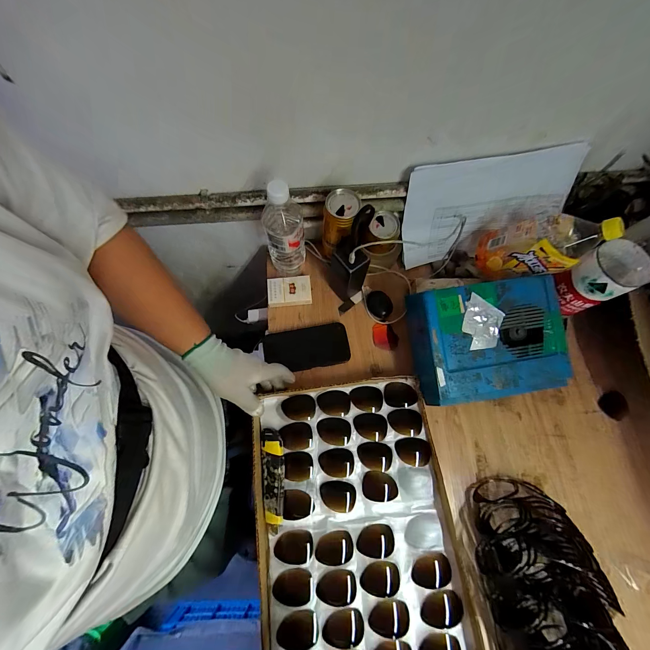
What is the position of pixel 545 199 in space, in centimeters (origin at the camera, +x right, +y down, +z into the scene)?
(42.4, -24.1, 55.7)

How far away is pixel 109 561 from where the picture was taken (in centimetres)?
25.6

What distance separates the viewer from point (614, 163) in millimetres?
547

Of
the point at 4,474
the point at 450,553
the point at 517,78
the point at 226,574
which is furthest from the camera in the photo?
the point at 226,574

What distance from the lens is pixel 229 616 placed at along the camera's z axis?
3.304ft

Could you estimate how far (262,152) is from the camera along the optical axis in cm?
41.5

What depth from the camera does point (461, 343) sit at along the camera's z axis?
18.74 inches

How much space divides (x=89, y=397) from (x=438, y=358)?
44.1 cm

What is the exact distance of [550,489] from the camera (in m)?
0.511

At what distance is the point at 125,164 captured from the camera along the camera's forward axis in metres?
0.459

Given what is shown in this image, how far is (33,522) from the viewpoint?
202 mm

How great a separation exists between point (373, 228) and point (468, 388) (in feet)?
1.081

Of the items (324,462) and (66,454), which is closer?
(66,454)

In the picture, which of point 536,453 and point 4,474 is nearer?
point 4,474

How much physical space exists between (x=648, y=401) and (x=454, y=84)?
0.667 metres

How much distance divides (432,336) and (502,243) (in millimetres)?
237

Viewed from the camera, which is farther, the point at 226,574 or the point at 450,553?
the point at 226,574

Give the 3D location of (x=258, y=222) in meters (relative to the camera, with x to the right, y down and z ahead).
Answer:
(-0.134, -0.207, 0.585)

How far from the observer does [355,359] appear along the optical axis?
581 mm

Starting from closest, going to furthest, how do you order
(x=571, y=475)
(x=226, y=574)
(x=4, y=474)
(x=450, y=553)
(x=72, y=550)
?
(x=4, y=474)
(x=72, y=550)
(x=450, y=553)
(x=571, y=475)
(x=226, y=574)

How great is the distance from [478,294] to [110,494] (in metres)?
0.531

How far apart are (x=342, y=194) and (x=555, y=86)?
31.3 centimetres

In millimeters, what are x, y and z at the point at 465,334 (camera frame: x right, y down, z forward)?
(231, 16, 478)
